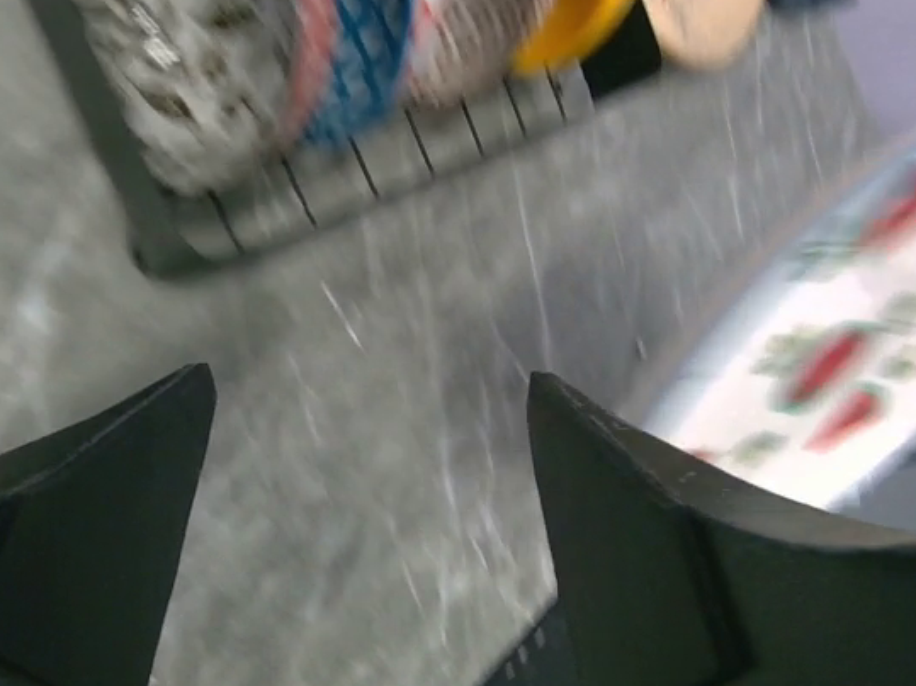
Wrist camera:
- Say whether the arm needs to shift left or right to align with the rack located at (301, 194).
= left
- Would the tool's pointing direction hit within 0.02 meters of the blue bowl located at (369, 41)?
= Yes
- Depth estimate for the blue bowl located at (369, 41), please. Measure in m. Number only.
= 0.232
